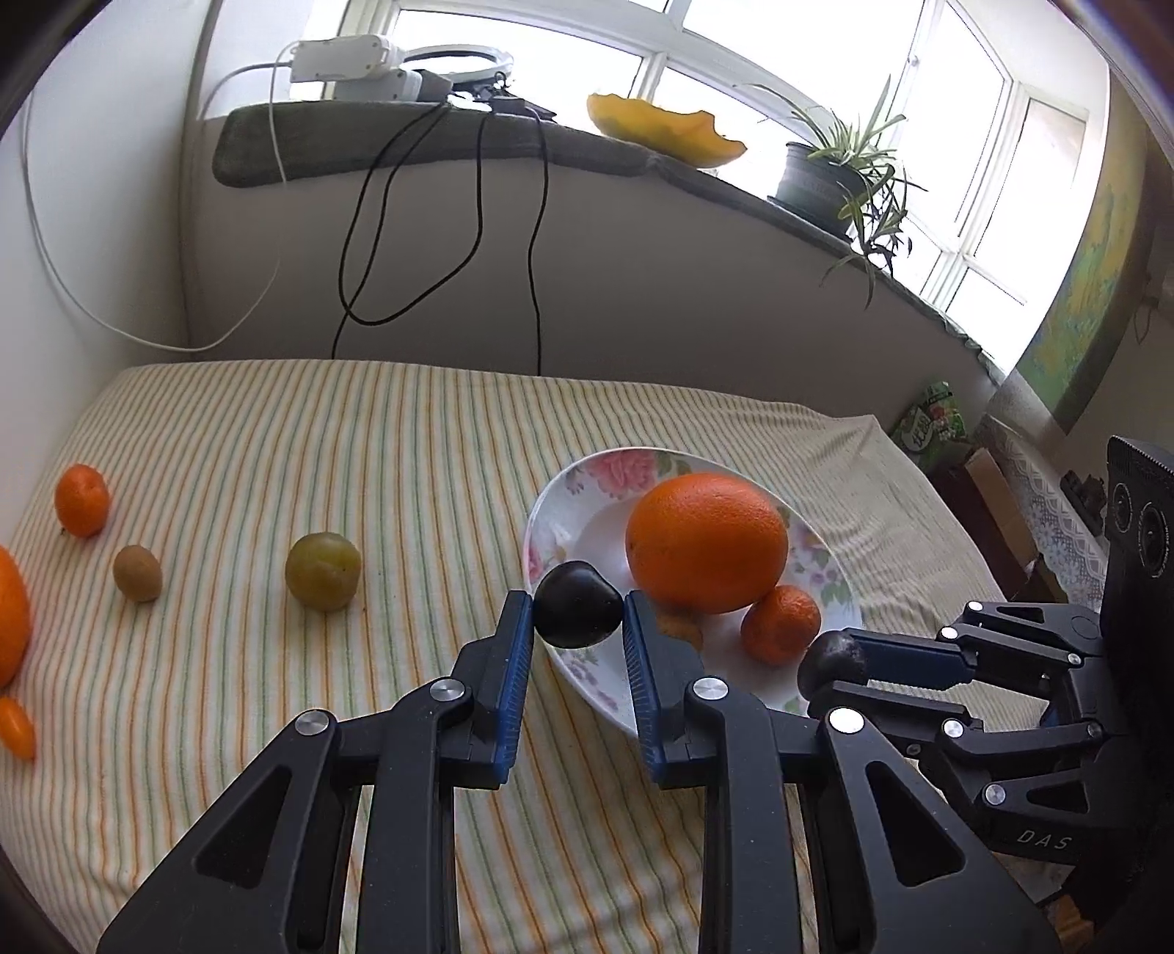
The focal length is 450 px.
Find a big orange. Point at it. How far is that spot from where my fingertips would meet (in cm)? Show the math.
Where the fingertips would meet: pixel (577, 605), depth ≈ 13.1 cm
Big orange: pixel (706, 538), depth ≈ 17.1 cm
Ahead = object depth − fingertip depth = 17.1 − 13.1 = 4.0 cm
Right of the fingertips ≈ 5.1 cm
Down from the fingertips ≈ -1.5 cm
Total distance = √(ahead² + right² + down²) = √(4.0² + 5.1² + (-1.5)²) = 6.7 cm
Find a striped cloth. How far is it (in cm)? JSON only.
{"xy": [226, 461], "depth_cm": 19.3}
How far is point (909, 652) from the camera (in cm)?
11.9
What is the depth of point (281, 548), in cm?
17.5
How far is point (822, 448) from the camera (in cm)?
38.7
